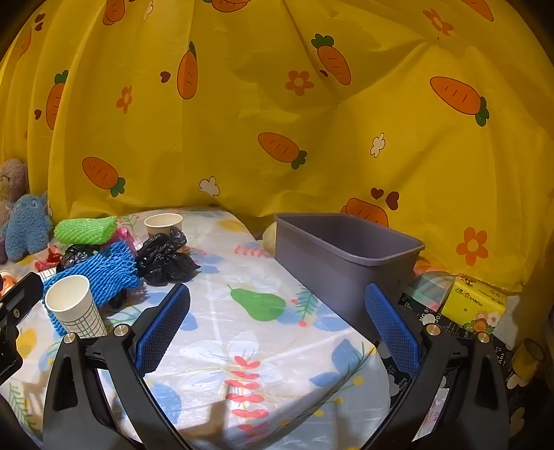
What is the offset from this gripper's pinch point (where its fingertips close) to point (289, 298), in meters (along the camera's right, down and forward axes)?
(0.019, 0.066, 0.165)

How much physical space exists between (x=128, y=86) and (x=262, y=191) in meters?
0.532

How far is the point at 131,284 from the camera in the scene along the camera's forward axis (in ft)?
0.764

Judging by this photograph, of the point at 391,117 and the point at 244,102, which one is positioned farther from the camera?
the point at 244,102

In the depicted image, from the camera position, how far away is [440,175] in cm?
36.8

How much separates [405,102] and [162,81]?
23.26 inches

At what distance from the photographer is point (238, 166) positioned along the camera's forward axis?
60.2cm

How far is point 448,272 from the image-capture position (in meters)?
0.371

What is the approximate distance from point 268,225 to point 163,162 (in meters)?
0.373

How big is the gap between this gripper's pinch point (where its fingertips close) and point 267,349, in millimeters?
127

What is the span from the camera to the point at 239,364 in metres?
0.186

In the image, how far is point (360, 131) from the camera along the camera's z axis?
0.540 m

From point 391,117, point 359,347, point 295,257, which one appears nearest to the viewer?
point 359,347

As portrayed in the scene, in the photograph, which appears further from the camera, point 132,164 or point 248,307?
point 132,164

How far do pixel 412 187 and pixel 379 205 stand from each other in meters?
0.112

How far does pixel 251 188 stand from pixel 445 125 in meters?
0.558

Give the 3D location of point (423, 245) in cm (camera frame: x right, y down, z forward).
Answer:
(26.3, 3.4, 31.5)

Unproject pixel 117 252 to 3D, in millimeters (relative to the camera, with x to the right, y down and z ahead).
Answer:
(-223, 36, 239)

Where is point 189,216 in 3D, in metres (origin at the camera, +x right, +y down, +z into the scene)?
(-0.222, -0.026, 0.520)

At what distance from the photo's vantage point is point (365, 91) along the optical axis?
0.488 meters

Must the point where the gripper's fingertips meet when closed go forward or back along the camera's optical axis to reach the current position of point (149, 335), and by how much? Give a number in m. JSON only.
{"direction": "back", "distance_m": 0.068}

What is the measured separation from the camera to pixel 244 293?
0.299m

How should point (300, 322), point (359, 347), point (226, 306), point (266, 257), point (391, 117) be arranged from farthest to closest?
point (391, 117)
point (266, 257)
point (226, 306)
point (300, 322)
point (359, 347)

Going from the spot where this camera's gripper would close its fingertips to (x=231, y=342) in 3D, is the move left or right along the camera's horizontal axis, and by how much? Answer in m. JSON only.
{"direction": "left", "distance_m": 0.051}

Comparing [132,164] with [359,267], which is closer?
[359,267]

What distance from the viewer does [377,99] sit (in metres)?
0.462

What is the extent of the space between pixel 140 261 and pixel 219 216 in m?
0.277
